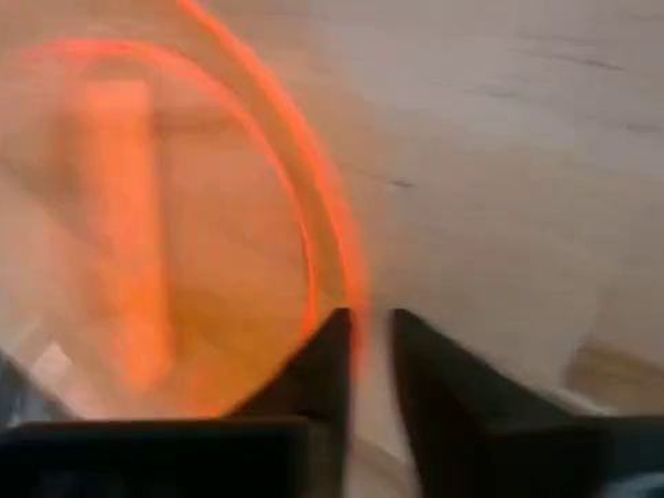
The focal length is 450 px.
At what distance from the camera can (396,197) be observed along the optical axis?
9.4 centimetres

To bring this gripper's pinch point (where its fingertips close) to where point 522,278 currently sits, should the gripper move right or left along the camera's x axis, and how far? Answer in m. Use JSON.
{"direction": "right", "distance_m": 0.024}

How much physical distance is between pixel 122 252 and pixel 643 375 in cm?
14.7

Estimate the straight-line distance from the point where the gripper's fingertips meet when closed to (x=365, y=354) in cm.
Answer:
0.8

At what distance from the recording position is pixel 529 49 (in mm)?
75

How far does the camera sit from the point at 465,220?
88 mm

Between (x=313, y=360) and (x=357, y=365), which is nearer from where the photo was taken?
(x=313, y=360)

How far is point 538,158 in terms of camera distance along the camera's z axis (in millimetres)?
78

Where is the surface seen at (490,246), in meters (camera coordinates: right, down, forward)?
(0.031, 0.000, 0.087)

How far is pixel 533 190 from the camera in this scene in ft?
0.263

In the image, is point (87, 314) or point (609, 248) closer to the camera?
point (609, 248)

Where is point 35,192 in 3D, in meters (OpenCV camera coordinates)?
(-0.112, -0.021, 0.169)

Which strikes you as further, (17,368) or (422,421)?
(17,368)

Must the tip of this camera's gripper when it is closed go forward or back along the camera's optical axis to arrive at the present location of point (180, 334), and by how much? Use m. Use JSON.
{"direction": "forward", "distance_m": 0.038}

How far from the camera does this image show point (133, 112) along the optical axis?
12.9 cm

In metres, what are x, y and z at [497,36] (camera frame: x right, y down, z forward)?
(0.029, -0.037, 0.077)

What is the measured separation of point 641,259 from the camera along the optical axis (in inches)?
2.89

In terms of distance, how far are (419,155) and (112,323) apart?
13.6 cm

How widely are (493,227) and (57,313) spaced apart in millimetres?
181

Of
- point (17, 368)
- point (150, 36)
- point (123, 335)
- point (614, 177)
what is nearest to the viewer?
point (614, 177)

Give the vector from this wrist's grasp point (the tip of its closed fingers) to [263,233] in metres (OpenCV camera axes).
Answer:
(-0.030, -0.023, 0.006)

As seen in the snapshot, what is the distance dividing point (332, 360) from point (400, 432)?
45mm

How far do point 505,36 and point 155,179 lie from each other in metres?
0.100

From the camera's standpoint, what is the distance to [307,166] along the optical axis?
102 mm

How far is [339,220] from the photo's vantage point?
100 millimetres

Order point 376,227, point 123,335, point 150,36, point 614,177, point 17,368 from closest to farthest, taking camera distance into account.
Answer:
point 614,177 → point 376,227 → point 150,36 → point 123,335 → point 17,368
